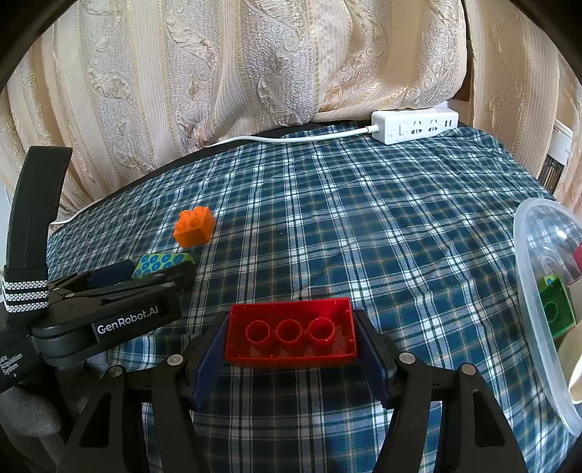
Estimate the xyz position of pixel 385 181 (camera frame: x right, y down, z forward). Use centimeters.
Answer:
(9.5, -7.6, 20.7)

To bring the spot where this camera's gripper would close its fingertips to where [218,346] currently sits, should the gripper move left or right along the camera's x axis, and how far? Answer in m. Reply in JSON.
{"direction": "left", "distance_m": 0.034}

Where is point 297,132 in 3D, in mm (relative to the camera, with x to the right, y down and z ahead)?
(9, -200, 326)

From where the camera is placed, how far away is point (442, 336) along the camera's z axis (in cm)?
10.4

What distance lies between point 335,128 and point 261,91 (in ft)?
0.431

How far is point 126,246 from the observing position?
0.223 meters

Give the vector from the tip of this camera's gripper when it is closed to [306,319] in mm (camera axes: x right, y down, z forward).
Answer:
(6, -6, -24)

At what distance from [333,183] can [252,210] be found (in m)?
0.086

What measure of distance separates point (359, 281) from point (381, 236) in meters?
0.045

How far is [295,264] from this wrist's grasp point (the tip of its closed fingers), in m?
0.044

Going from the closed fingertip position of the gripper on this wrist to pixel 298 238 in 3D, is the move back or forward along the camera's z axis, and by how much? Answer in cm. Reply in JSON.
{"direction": "forward", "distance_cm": 4.7}

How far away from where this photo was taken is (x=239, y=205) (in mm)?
223

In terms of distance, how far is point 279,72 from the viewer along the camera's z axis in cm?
22.5

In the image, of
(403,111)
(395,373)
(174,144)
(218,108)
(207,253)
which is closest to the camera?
(395,373)

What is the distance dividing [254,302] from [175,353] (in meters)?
0.068

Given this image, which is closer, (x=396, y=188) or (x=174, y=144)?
(x=396, y=188)

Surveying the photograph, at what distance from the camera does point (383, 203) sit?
0.610ft

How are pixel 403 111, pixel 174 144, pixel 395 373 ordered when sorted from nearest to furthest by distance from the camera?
1. pixel 395 373
2. pixel 403 111
3. pixel 174 144

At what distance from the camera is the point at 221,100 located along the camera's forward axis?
279 mm

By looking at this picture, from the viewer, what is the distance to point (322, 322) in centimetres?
10.0

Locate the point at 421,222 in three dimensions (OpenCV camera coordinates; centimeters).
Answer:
(10.6, -2.8, 16.3)

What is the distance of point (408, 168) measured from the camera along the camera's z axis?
21.6 centimetres

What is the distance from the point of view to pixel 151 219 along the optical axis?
0.248 metres

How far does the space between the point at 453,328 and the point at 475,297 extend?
0.100 ft

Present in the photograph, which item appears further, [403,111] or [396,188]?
[403,111]

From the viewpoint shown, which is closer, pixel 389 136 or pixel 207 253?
pixel 207 253

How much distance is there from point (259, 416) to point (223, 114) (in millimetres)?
391
